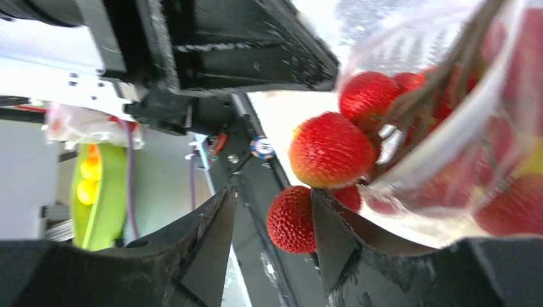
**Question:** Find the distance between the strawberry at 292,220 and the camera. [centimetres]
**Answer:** 15.2 centimetres

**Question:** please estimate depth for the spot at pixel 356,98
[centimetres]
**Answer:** 12.8 centimetres

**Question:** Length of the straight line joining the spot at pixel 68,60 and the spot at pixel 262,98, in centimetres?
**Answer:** 24.7 centimetres

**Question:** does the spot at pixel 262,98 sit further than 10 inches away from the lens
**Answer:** Yes

